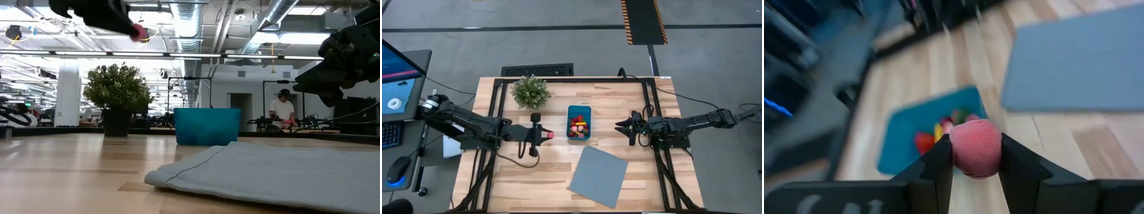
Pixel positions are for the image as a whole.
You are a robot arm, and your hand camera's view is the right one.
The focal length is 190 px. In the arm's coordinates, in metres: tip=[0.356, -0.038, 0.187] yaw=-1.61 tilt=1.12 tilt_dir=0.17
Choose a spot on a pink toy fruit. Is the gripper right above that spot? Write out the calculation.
Pink toy fruit: pixel (976, 148)
Where the gripper would land: (973, 142)
Offset right in the image ~ 0.006 m
Offset up in the image ~ -0.013 m
Image right, in the arm's axes = (cos(yaw), sin(yaw)) = (cos(-1.61), sin(-1.61)) = (-0.039, -0.999)
Image up, in the arm's axes = (-sin(yaw), cos(yaw)) = (0.999, -0.039)
Move = offset right * image right + offset up * image up = 0.006 * (-0.039, -0.999) + (-0.013) * (0.999, -0.039) = (-0.013, -0.005) m
New position = tip + move = (0.356, -0.038) + (-0.013, -0.005) = (0.343, -0.043) m
Distance to move = sqrt((-0.013)**2 + (-0.005)**2) = 0.014 m
Lined up (within 0.02 m)? 0.014 < 0.02, so yes
